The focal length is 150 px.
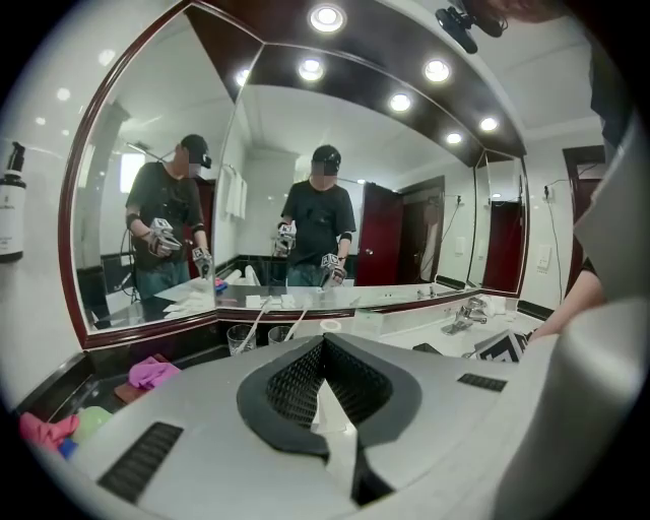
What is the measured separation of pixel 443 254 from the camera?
1338mm

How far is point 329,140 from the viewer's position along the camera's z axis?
53.11 inches

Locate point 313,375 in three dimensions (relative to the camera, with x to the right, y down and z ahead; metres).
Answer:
(-0.005, 0.076, 0.084)

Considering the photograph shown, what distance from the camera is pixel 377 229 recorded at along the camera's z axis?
1857mm

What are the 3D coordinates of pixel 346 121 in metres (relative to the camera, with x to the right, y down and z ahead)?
(0.227, -1.171, 1.055)

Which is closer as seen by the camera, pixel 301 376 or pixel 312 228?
pixel 301 376

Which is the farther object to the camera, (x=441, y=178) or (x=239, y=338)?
(x=441, y=178)

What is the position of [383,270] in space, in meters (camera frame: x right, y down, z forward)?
(0.852, 0.184, 1.983)

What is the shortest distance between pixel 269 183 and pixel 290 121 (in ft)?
2.376

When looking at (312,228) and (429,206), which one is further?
(429,206)

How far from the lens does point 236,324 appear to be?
1.298ft

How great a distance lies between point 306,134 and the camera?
1.279 meters

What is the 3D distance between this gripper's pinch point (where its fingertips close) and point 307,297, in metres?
0.820

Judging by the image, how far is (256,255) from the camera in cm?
172.5

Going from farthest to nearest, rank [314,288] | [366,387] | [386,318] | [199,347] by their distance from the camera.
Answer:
[314,288], [386,318], [199,347], [366,387]

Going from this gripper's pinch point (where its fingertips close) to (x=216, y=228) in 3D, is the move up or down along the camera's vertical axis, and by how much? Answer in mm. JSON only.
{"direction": "up", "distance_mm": 266}

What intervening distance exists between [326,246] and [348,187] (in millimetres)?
1383

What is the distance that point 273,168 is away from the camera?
1.613m

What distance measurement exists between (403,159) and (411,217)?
759 mm

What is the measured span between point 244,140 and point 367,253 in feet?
6.121

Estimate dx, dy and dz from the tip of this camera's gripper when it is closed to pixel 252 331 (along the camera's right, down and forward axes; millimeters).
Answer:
(-194, 151, 266)

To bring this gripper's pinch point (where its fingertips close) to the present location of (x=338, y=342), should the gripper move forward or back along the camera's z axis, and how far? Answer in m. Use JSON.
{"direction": "back", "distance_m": 0.019}

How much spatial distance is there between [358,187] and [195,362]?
2.375 m

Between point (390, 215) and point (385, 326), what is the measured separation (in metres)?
1.749

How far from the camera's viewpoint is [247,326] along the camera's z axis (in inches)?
15.32

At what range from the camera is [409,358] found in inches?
2.41

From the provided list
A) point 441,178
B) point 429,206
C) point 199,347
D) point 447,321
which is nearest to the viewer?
point 199,347
